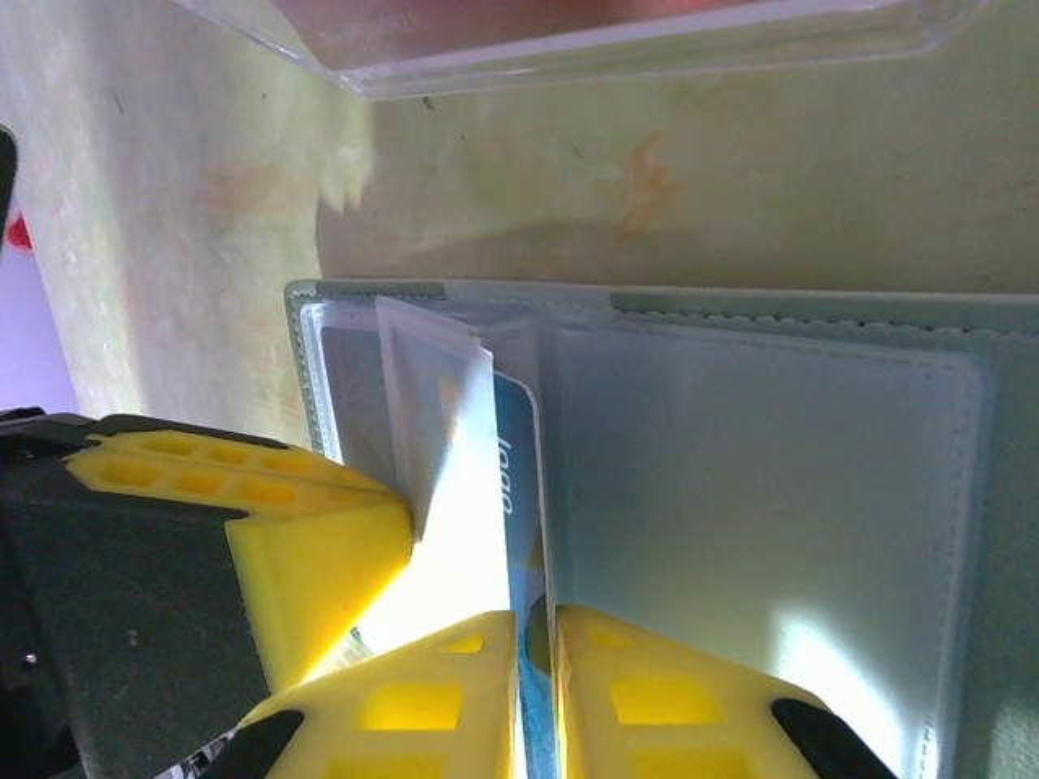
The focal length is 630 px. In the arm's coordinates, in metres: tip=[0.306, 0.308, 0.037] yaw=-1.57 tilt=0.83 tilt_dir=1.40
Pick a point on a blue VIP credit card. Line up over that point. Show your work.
Blue VIP credit card: at (513, 401)
Spot straight below the gripper: (624, 580)
Offset right in the image ≈ -0.008 m
Offset up in the image ≈ 0.034 m
Image right, in the arm's axes = (cos(yaw), sin(yaw)) = (cos(-1.57), sin(-1.57)) = (0.001, -1.000)
Image up, in the arm's axes = (-sin(yaw), cos(yaw)) = (1.000, 0.001)
Move = offset right * image right + offset up * image up = -0.008 * (0.001, -1.000) + 0.034 * (1.000, 0.001) = (0.034, 0.008) m
Target = tip + move = (0.306, 0.308) + (0.034, 0.008) = (0.340, 0.316) m
Length of the move = sqrt(0.034^2 + 0.008^2) = 0.035 m
Already lined up (within 0.02 m)? 0.035 >= 0.02, so no
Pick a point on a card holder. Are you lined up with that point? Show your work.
Card holder: at (767, 494)
Spot straight below the gripper: (624, 580)
Offset right in the image ≈ 0.022 m
Offset up in the image ≈ 0.024 m
Image right, in the arm's axes = (cos(yaw), sin(yaw)) = (cos(-1.57), sin(-1.57)) = (0.001, -1.000)
Image up, in the arm's axes = (-sin(yaw), cos(yaw)) = (1.000, 0.001)
Move = offset right * image right + offset up * image up = 0.022 * (0.001, -1.000) + 0.024 * (1.000, 0.001) = (0.024, -0.022) m
Target = tip + move = (0.306, 0.308) + (0.024, -0.022) = (0.330, 0.286) m
Length of the move = sqrt(0.024^2 + (-0.022)^2) = 0.033 m
Lined up (within 0.02 m)? 0.033 >= 0.02, so no
